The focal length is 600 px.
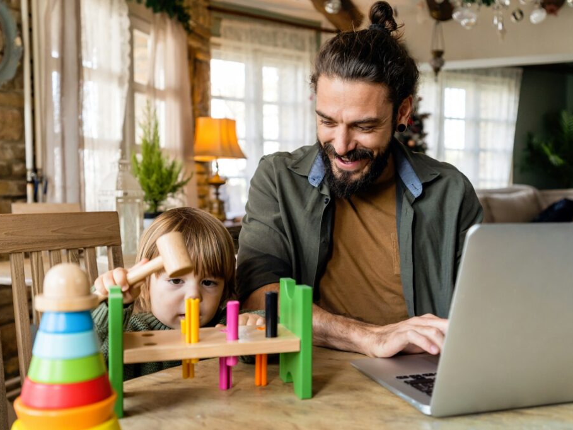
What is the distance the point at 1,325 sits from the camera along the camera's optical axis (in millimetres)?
2760

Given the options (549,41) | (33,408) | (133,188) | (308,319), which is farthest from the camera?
(549,41)

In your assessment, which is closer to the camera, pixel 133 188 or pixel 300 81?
pixel 133 188

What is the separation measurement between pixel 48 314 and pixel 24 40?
2856 millimetres

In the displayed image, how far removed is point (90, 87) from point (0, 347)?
2.68 metres

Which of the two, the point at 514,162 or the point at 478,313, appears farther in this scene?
the point at 514,162

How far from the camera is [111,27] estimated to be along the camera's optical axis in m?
3.76

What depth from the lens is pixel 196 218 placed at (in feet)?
4.28

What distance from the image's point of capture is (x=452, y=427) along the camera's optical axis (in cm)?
72

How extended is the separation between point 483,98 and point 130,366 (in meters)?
6.35

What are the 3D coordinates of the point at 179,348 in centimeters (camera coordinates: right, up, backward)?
(-14, -17, -75)

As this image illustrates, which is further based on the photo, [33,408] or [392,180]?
[392,180]

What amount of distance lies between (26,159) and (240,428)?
267 centimetres

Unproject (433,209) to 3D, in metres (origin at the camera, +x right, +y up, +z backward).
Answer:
(0.37, 0.02, -1.52)

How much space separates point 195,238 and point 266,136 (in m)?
4.84

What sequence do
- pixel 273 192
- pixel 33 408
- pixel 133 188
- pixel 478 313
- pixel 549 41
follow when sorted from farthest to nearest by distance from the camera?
pixel 549 41, pixel 133 188, pixel 273 192, pixel 478 313, pixel 33 408

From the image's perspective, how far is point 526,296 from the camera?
0.68m

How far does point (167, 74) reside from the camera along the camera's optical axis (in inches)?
184

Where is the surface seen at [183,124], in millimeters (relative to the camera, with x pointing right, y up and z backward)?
(-839, 738, -4851)

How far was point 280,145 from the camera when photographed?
6.11 metres

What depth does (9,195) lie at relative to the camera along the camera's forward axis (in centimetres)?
291

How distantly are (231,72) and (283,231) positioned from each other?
4.48 metres

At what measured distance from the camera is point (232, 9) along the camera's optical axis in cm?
570
